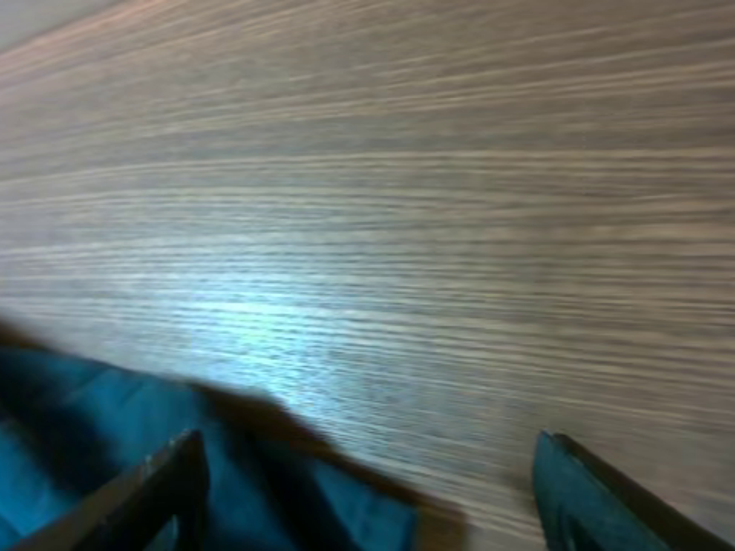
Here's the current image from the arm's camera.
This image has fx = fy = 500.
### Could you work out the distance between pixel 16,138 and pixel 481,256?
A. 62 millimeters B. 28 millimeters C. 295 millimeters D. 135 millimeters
C

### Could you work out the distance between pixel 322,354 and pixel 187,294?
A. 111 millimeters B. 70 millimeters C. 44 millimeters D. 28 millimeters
B

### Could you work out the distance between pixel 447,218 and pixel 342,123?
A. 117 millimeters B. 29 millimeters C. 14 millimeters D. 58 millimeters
D

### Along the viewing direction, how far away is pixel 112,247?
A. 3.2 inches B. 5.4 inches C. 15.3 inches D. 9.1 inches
D

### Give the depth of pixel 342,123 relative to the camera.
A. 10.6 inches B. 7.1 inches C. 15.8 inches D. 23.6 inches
B

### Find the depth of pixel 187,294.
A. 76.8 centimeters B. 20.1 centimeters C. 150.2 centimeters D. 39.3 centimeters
B

